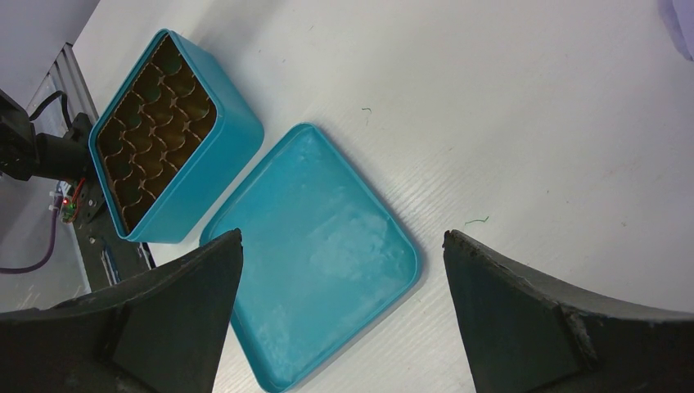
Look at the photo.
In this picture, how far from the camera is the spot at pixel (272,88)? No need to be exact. 38 centimeters
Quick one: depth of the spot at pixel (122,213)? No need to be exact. 39 centimeters
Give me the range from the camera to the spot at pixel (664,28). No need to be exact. 22 centimeters
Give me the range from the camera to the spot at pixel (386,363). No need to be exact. 27 centimeters
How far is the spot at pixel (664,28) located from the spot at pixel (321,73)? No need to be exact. 26 centimeters
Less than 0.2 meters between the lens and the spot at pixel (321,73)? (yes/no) No
